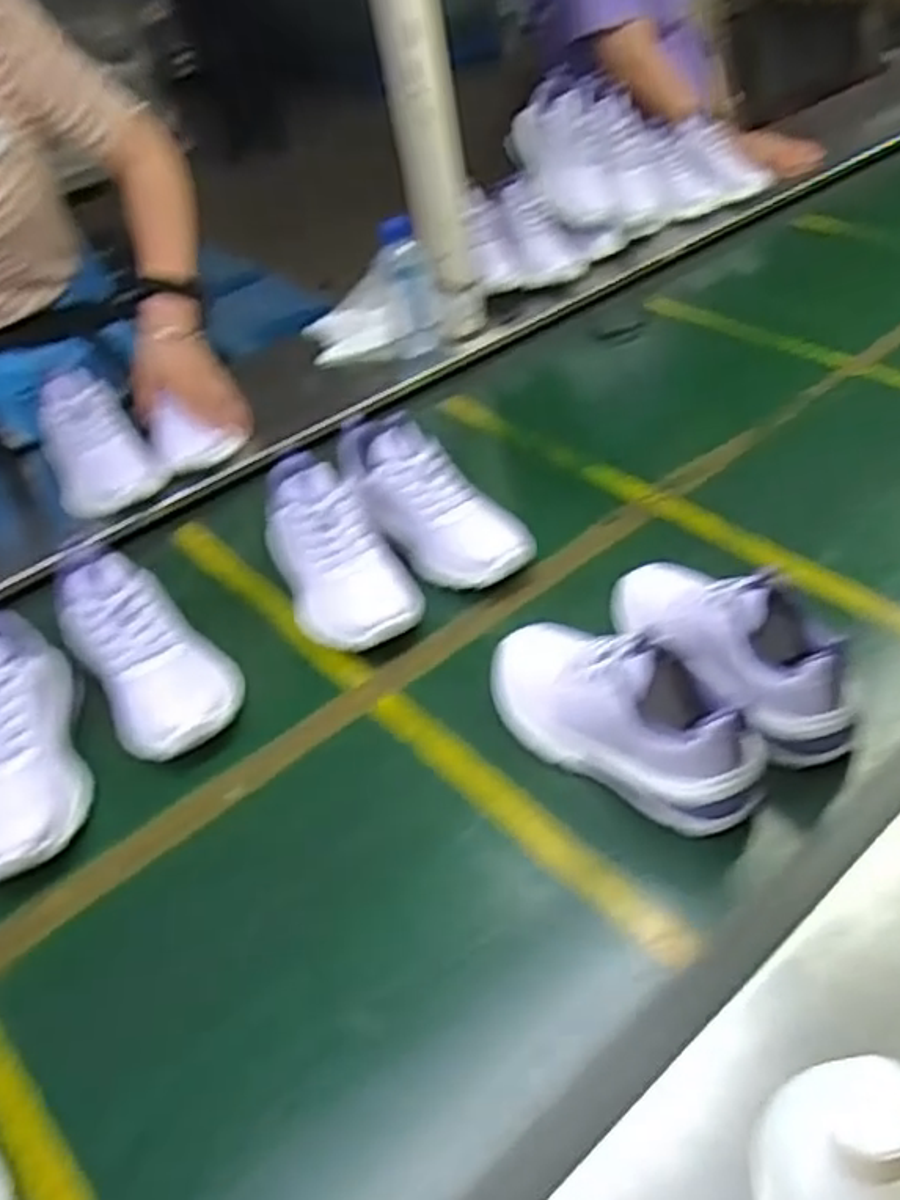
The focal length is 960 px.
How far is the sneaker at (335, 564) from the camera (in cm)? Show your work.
Opposite edges: (271, 470), (387, 642)
Real size across the view ≈ 18.7 cm
Size in the image = √((387 - 271)² + (642 - 470)²) = 207 px
Depth = focal length × real size / size in the image = 960 × 18.7 / 207 = 86.7 cm
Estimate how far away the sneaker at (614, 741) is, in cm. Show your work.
Opposite edges: (495, 647), (763, 793)
Real size across the view ≈ 22.0 cm
Size in the image = √((763 - 495)² + (793 - 647)²) = 305 px
Depth = focal length × real size / size in the image = 960 × 22.0 / 305 = 69.2 cm
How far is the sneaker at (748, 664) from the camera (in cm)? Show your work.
Opposite edges: (635, 569), (851, 749)
Real size across the view ≈ 21.2 cm
Size in the image = √((851 - 635)² + (749 - 569)²) = 281 px
Depth = focal length × real size / size in the image = 960 × 21.2 / 281 = 72.4 cm
